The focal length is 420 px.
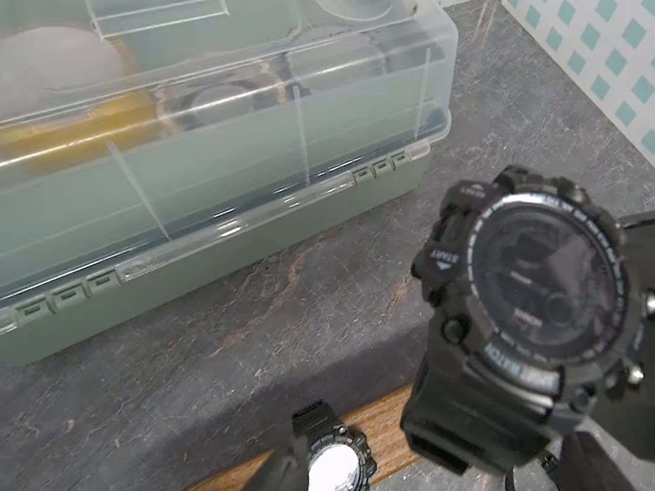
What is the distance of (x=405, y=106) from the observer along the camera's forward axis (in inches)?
14.04

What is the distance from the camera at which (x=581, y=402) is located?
77mm

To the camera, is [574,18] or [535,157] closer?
[535,157]

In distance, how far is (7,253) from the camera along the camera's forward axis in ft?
0.998

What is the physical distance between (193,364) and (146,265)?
0.385 ft

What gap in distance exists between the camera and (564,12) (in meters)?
0.616

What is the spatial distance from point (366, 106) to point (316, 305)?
7.71 inches

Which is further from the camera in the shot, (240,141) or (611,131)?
(611,131)

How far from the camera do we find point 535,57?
0.618 m

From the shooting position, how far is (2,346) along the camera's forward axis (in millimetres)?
367

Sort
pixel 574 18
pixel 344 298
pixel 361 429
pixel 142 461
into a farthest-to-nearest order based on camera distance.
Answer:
pixel 574 18, pixel 344 298, pixel 142 461, pixel 361 429

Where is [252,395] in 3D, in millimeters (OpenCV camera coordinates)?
(-60, 123, 409)

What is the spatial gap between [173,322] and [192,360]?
1.58 inches

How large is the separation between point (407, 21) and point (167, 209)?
21.9 cm

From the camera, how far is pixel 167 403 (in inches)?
16.18

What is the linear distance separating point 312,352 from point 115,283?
0.556ft

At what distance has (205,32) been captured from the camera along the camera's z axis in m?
0.317

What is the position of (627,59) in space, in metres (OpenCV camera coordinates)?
(0.448, -0.265, 0.541)

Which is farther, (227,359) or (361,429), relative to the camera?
(227,359)

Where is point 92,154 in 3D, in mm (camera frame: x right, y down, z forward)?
(-128, -50, 281)

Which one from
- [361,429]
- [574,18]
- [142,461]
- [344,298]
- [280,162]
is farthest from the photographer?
[574,18]

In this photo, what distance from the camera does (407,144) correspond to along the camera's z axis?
1.271 feet
